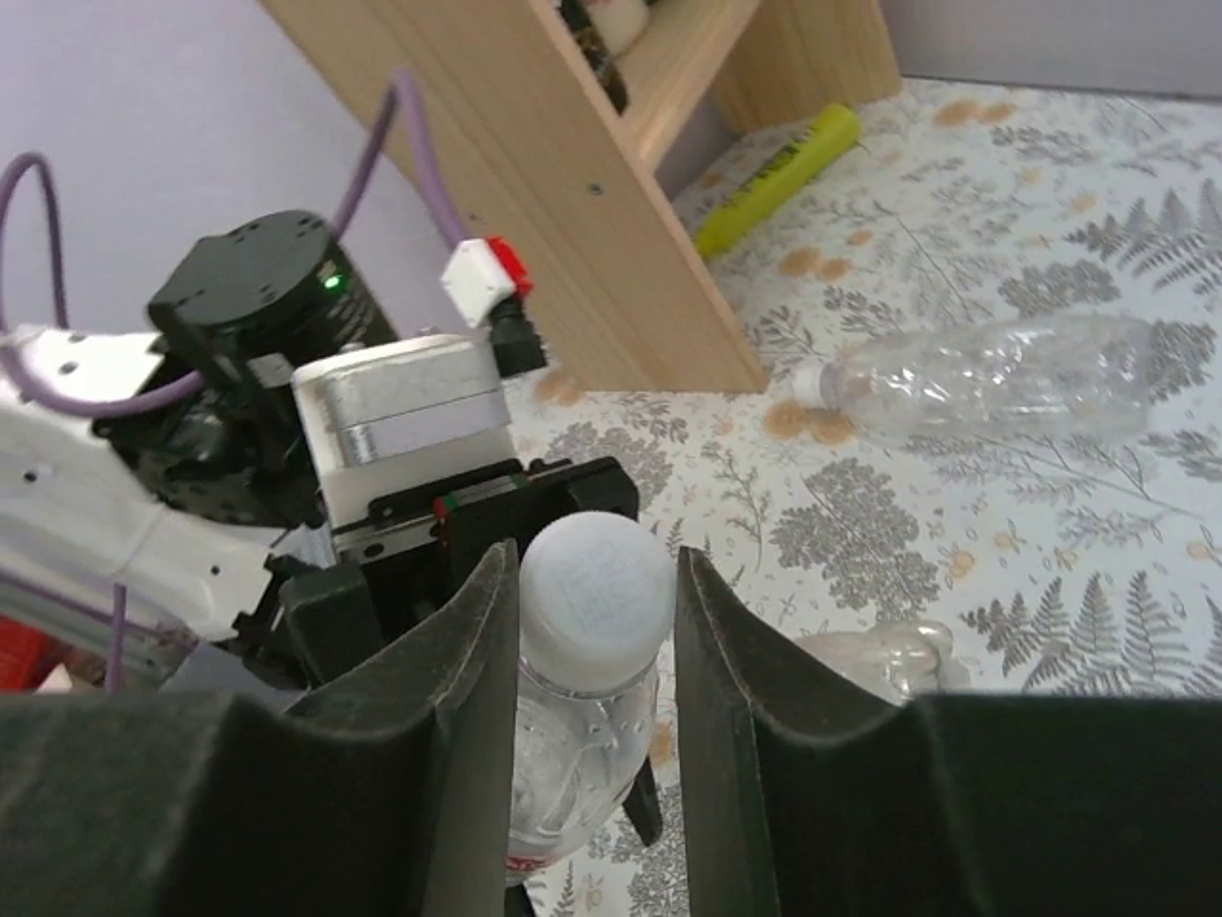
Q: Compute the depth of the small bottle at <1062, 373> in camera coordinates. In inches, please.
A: 16.6 in
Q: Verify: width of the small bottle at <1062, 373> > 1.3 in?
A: yes
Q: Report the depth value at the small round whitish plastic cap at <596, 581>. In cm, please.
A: 13.5 cm
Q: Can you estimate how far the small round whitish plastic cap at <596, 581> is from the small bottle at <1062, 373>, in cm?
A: 39.3 cm
